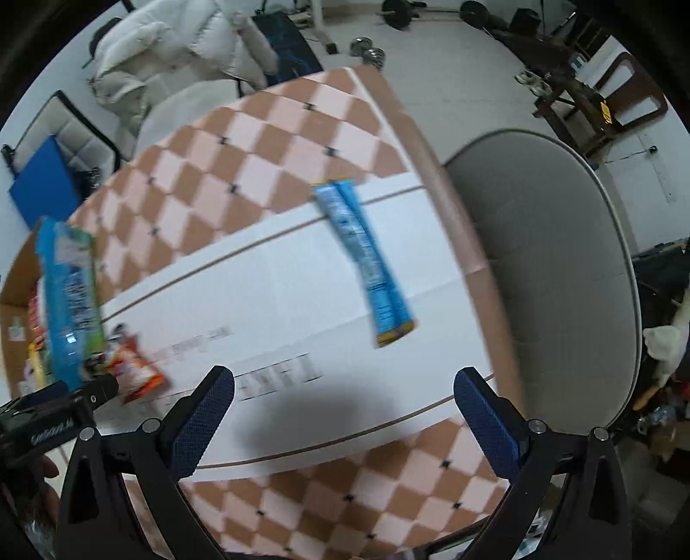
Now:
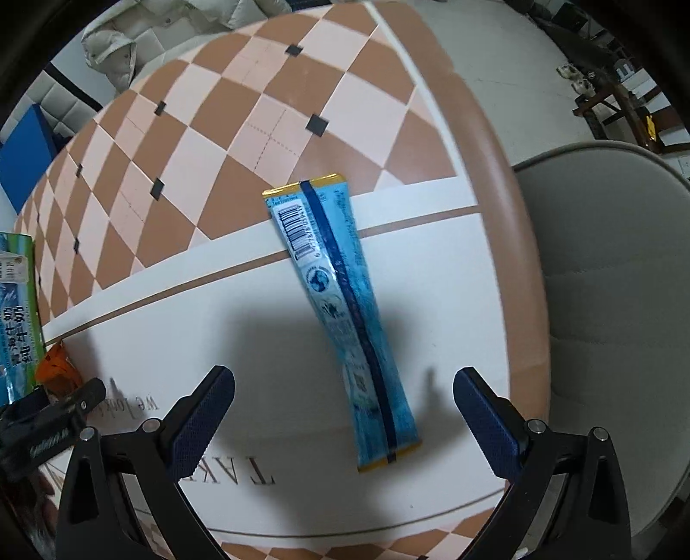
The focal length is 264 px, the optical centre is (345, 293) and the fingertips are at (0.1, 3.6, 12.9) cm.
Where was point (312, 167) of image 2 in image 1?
[331, 173]
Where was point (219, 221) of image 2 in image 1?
[281, 204]
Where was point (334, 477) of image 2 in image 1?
[362, 359]
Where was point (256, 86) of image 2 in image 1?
[289, 129]
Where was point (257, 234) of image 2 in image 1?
[306, 208]
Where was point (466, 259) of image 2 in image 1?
[420, 212]
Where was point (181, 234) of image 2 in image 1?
[254, 213]
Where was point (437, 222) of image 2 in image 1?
[401, 195]
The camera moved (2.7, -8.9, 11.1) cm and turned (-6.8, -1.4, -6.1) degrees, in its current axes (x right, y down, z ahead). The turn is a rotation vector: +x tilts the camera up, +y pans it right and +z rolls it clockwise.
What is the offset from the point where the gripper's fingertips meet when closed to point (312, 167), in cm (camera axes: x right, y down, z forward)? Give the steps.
Match in image 1: (331, 173)
Lens distortion: too large to triangulate
Estimated depth ~ 14.0 cm
Right of the camera ~ -1.9 cm
Down from the camera ~ -7.3 cm
Offset = (right, down, depth) - fingertips = (-1.9, -7.3, 14.0) - (0.1, 3.6, 12.9) = (-2.0, -10.9, 1.1) cm
Between the fingers? no
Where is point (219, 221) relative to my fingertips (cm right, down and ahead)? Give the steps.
Match in image 1: (281, 204)
Lens distortion: too large to triangulate
Estimated depth ~ 14.3 cm
Right of the camera ~ -7.6 cm
Down from the camera ~ -4.4 cm
Offset = (right, down, depth) - fingertips = (-7.6, -4.4, 14.3) - (0.1, 3.6, 12.9) = (-7.7, -8.0, 1.4) cm
Between the fingers? no
